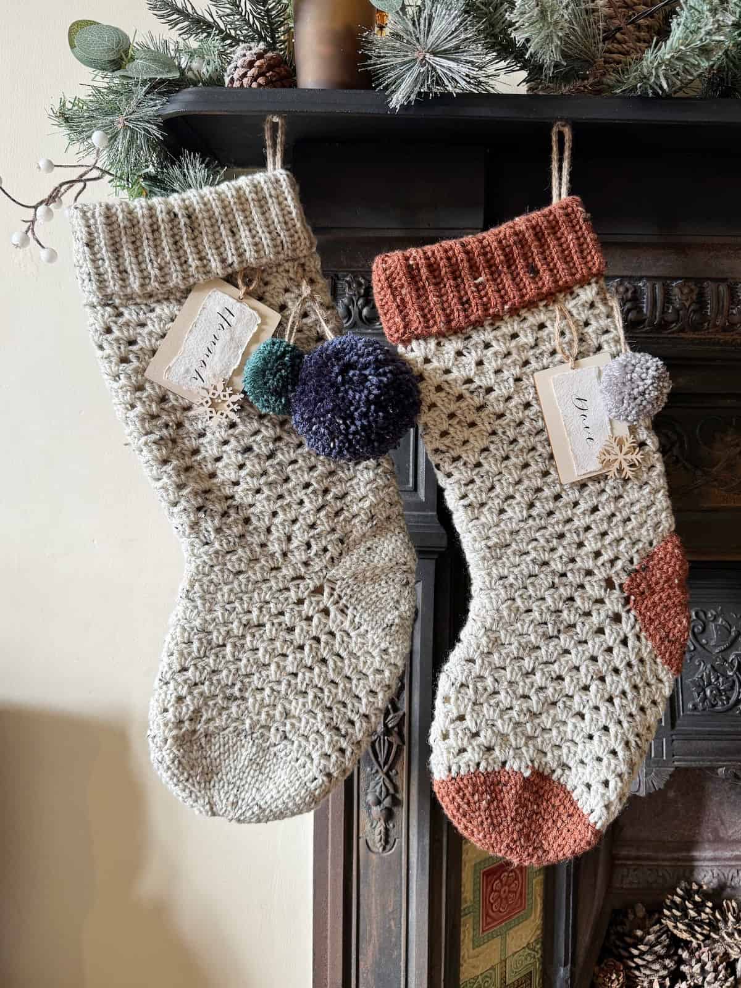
[request] Let me check the distance from the navy blue pompom at x=355, y=399 to the paper name tag at x=210, y=340. Report lengths in inches. Digits only.
[reply] 4.8
[request] Estimate the distance from the camera to the navy blue pompom at x=355, y=399. Report lengths in inches. Digits only.
[reply] 29.3
[request] is the orange ribbed cuff at x=486, y=273 further away than 20 in from cam
True or false?
[reply] true
[request] What is the true 3D distance from the cream crochet stocking at x=536, y=543 to the orange ribbed cuff at x=486, y=273? Report lengths in inches. Digits only.
[reply] 8.3
[request] how far away is the paper name tag at x=210, y=340 from the camera in this shot
Report lengths in inches. Digits only.
[reply] 30.5
[request] what is distance of the crochet ribbed cuff at x=187, y=237 to the camera
Report lengths in inches. Digits only.
[reply] 30.5
